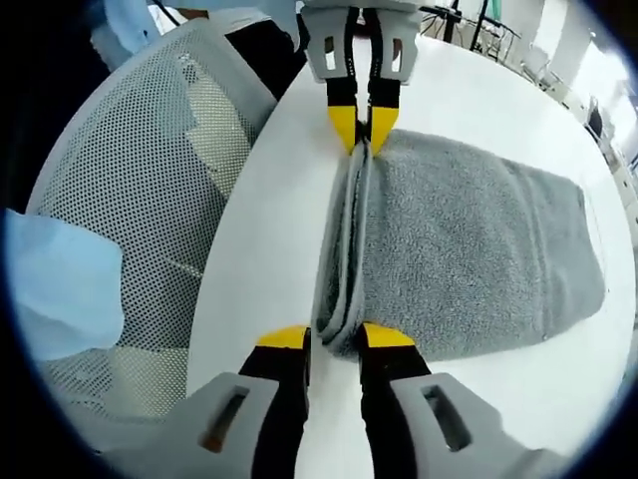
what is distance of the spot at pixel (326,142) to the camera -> 18.3 cm.
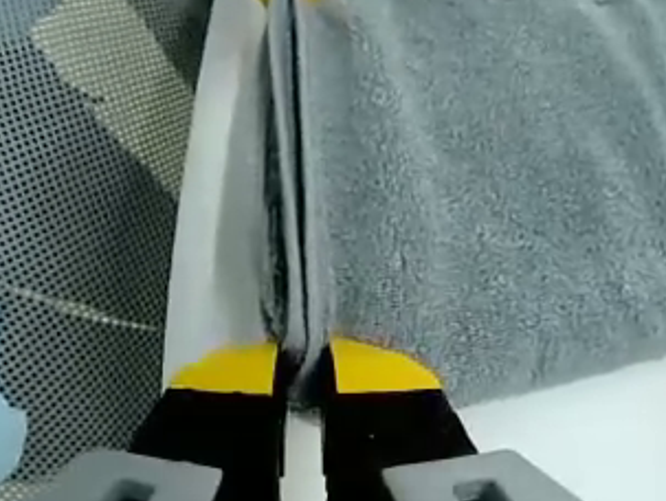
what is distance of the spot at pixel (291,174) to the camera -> 13.3 cm.
